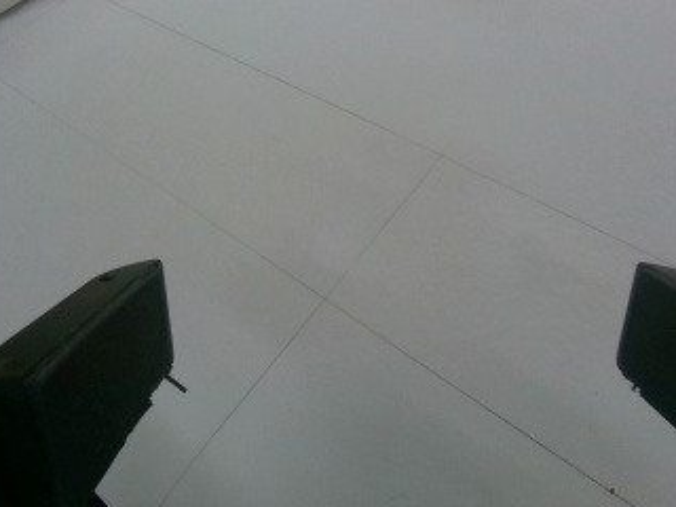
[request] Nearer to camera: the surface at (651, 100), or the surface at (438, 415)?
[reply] The surface at (438, 415)
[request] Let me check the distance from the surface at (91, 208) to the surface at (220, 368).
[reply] Approx. 0.117m
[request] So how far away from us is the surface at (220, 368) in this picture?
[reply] Approx. 0.189m
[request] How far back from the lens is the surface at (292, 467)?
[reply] Approx. 0.168m
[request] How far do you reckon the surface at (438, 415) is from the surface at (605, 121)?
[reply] Approx. 0.167m
